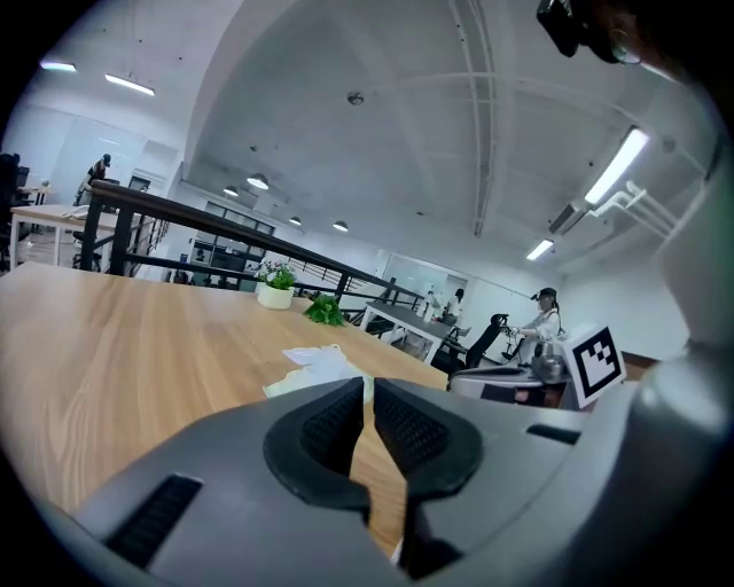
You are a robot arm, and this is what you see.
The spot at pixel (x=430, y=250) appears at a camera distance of 504.7 cm.
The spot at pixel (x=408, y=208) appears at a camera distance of 474.1 cm.
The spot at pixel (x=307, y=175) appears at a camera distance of 424.4 cm.
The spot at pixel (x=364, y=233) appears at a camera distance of 563.9 cm.
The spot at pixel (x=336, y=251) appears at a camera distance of 599.1 cm.
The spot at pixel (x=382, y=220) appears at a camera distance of 552.0 cm.
